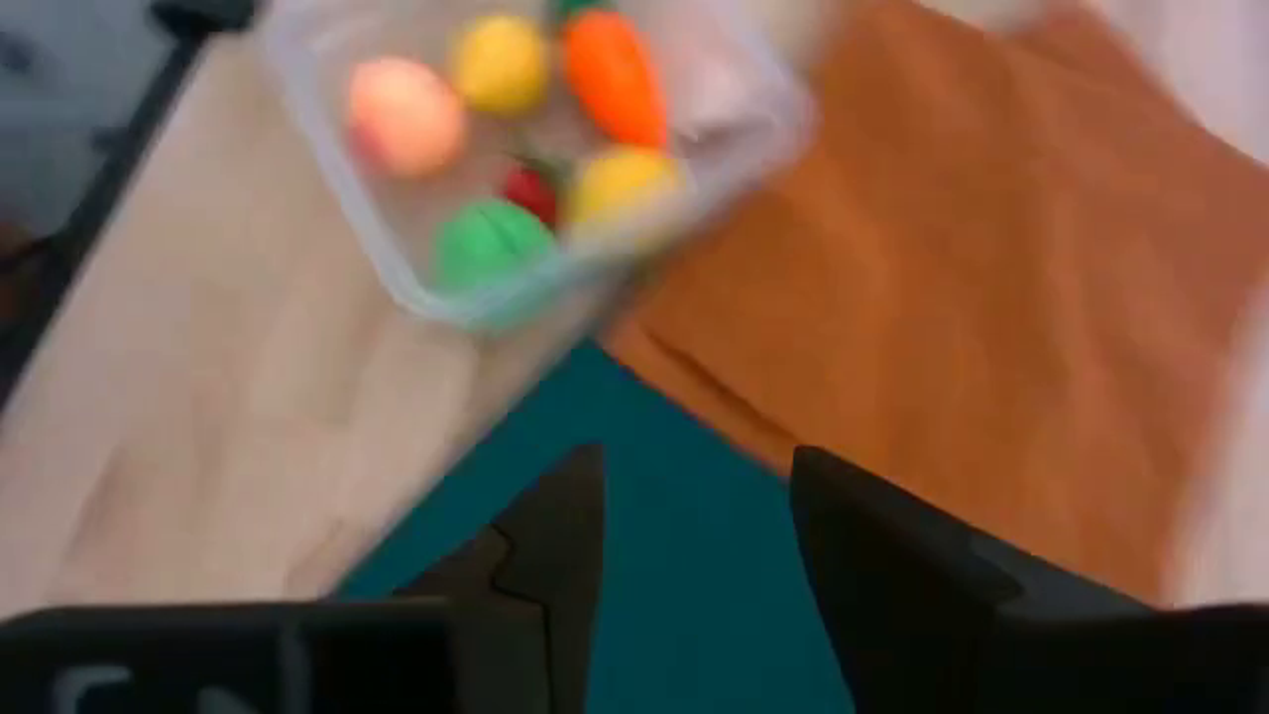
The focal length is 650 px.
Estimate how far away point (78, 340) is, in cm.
28.7
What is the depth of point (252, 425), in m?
0.272
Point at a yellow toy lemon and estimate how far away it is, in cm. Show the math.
Pixel: (500, 60)
Edges: (453, 65), (548, 65)
Apparent size = 548 - 453 = 95 px
True size ≈ 4.2 cm
Distance from the camera = focal length · true size / apparent size = 650 · 4.2 / 95 = 28.7 cm
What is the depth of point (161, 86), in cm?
33.8
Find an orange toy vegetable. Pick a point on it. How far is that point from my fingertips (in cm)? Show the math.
Where the fingertips would meet: at (691, 472), depth ≈ 10.9 cm
Orange toy vegetable: at (609, 76), depth ≈ 27.9 cm
Ahead = object depth - fingertip depth = 27.9 - 10.9 = 17.0 cm
Right of the fingertips ≈ -1.9 cm
Down from the fingertips ≈ -14.2 cm
Distance = √(ahead² + right² + down²) = √(17.0² + (-1.9)² + (-14.2)²) = 22.2 cm
